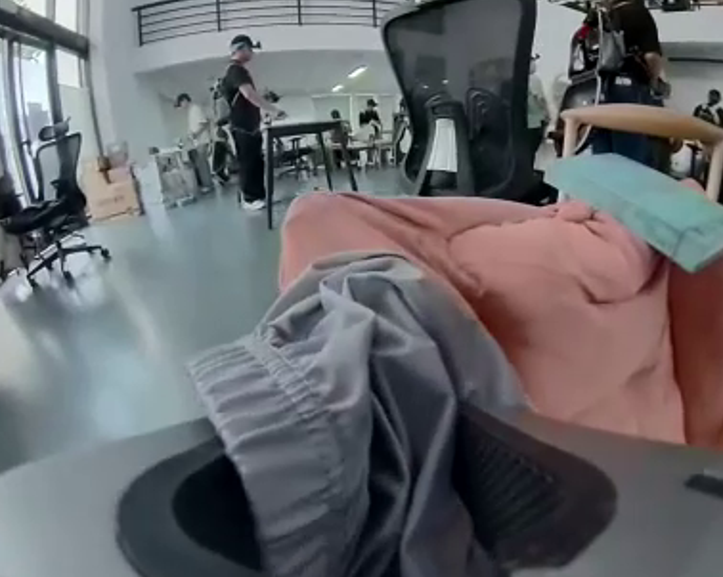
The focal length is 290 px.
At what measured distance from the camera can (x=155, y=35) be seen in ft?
11.474

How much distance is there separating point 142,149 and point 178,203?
80.78 inches

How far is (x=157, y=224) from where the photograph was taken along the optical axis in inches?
104.36

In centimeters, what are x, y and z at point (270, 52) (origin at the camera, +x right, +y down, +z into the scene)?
(-177.8, -444.8, 433.3)

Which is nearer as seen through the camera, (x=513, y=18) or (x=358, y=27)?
(x=513, y=18)

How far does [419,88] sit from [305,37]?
5566 mm

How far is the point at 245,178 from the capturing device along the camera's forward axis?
257.2cm

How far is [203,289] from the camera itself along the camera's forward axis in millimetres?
1400

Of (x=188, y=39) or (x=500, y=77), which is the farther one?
(x=188, y=39)

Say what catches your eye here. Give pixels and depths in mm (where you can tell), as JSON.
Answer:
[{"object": "black office chair", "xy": [463, 67], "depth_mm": 664}, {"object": "cloth", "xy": [347, 440]}, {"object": "pink cushion", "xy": [578, 306]}]

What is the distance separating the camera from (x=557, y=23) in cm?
253.6

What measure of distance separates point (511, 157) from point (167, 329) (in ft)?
4.770

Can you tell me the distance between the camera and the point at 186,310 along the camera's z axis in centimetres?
124.4

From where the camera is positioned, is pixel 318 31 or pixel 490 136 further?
pixel 318 31

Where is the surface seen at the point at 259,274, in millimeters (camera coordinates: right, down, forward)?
(-545, -71, 1494)

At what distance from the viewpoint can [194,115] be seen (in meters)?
3.750

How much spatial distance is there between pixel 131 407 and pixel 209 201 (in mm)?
3236

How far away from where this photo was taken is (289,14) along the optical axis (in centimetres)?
401.8
